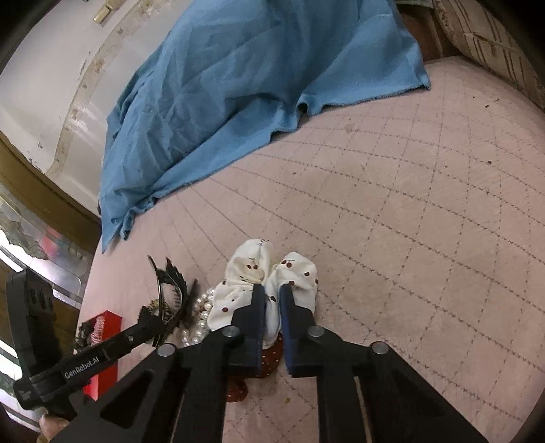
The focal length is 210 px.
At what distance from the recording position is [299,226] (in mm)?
189

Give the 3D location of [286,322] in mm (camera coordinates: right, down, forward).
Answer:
(6, 44, 83)

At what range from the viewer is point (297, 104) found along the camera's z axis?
283 millimetres

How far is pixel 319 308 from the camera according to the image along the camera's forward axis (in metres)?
0.138

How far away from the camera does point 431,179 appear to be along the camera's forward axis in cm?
13.6

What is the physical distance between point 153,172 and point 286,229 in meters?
0.406

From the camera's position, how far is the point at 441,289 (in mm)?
95

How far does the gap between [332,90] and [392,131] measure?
156 millimetres

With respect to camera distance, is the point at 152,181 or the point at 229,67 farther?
the point at 152,181

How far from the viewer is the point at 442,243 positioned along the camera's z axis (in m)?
0.109

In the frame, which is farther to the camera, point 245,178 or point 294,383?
point 245,178

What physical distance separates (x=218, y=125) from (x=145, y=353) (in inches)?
15.72

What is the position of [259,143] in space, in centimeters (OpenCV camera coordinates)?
(-2.1, -12.6, 32.3)

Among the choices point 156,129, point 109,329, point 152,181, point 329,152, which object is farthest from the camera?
point 152,181

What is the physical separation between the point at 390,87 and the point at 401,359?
325 mm

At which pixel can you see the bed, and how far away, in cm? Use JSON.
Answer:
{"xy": [409, 239], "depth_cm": 12.6}

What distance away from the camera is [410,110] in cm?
18.9

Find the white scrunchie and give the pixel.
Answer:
[269, 273]

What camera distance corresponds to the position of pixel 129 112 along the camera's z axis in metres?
0.483
